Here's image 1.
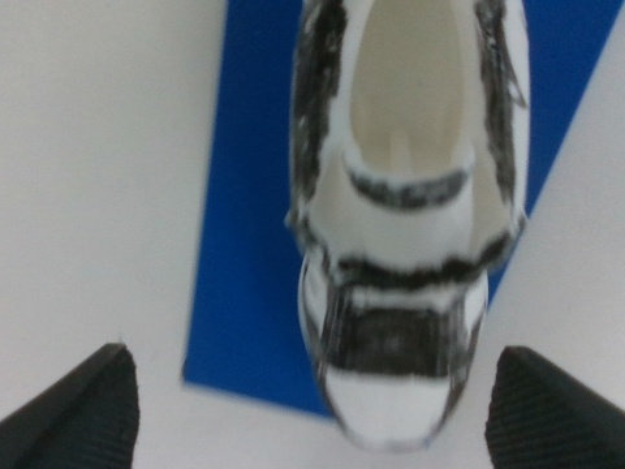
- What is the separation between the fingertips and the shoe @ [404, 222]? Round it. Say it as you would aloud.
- five centimetres
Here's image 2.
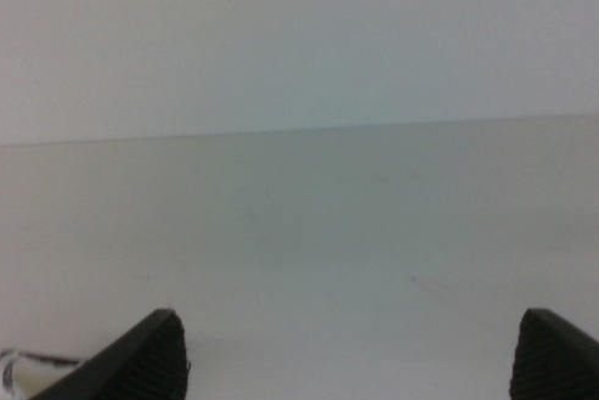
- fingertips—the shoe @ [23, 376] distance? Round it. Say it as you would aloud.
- thirty-five centimetres
